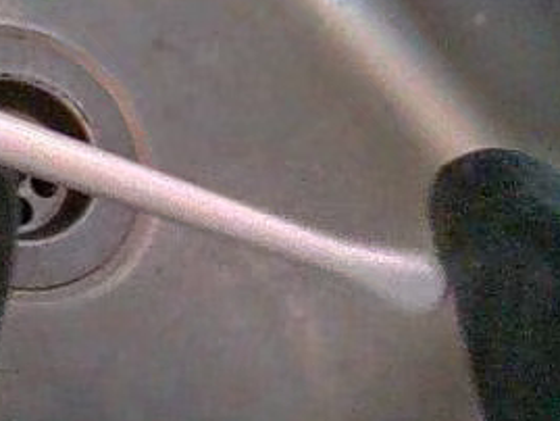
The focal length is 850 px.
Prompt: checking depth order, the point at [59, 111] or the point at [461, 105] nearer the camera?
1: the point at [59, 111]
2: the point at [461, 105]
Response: 1

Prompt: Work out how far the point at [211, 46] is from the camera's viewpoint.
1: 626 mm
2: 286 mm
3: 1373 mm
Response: 2

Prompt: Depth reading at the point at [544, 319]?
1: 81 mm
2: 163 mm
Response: 1

